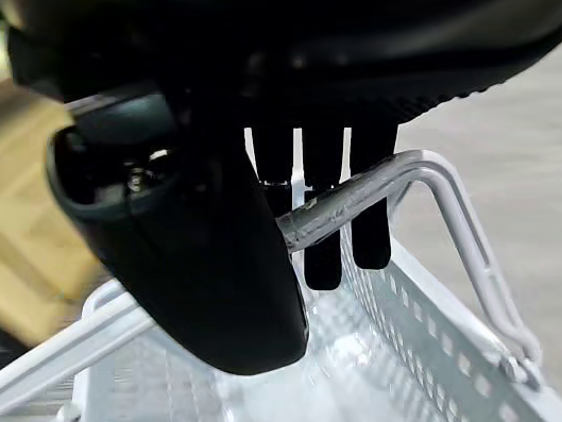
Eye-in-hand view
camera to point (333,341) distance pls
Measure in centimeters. Its depth is about 36.7 centimeters.
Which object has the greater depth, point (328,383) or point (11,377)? Point (328,383), it's more distant.
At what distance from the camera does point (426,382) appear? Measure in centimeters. I'd estimate 27.0 centimeters.
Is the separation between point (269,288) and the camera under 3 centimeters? no
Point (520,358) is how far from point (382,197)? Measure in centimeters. Best guess: 14.7 centimeters.
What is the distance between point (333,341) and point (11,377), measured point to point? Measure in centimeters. Around 30.7 centimeters.
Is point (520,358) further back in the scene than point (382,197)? yes
